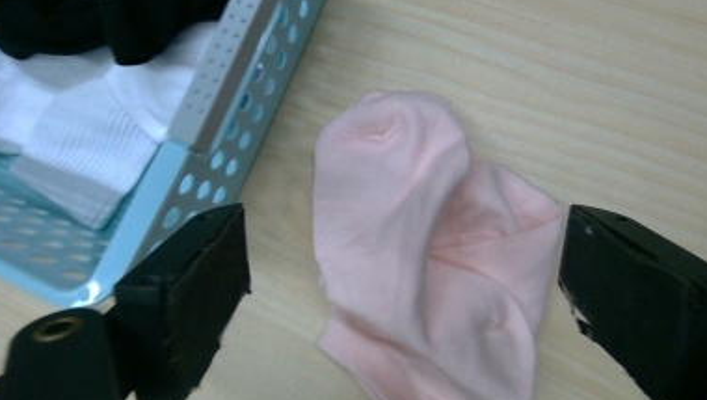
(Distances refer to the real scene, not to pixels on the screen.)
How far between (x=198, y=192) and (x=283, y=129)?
62 mm

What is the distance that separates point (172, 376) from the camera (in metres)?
0.065

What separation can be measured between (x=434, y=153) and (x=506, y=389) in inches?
4.35

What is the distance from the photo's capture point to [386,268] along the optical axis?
176 millimetres

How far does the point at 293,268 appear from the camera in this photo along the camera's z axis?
21.0 centimetres

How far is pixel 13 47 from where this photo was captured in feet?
0.714

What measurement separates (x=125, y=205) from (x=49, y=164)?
0.157ft

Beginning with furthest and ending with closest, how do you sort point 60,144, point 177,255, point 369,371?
point 60,144
point 369,371
point 177,255

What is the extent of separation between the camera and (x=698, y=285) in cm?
5.9

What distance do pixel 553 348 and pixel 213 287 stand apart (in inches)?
6.74

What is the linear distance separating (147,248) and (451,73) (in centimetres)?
16.6

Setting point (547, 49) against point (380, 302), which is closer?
point (380, 302)

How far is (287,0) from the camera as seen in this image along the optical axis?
0.184 metres

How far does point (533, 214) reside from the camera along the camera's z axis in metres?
0.194

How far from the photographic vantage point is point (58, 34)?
213 millimetres

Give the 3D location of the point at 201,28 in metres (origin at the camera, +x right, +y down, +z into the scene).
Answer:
(-0.075, -0.085, 0.203)

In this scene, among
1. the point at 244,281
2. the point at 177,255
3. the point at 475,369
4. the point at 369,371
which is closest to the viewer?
the point at 177,255

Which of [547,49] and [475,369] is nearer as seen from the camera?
[475,369]

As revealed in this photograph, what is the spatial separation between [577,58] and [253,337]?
22.0 cm

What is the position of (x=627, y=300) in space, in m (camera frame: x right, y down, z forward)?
(0.051, 0.018, 0.072)

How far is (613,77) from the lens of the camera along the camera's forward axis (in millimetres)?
201

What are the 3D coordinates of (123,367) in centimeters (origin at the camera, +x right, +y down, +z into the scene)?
(-3.7, 2.7, 6.5)

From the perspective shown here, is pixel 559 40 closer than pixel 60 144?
Yes
